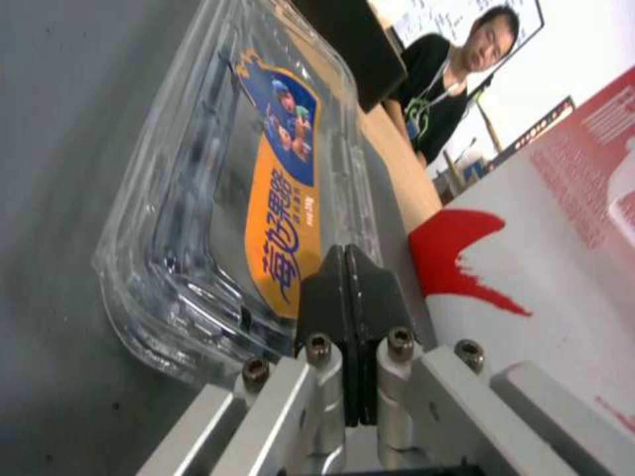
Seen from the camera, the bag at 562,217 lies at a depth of 0.27 m.
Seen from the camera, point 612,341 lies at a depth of 0.22 m.
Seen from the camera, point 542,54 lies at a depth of 2.44 m.
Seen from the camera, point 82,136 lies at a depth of 0.11 m.
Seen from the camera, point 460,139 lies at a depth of 2.80 m.
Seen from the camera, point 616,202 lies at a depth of 0.24 m.
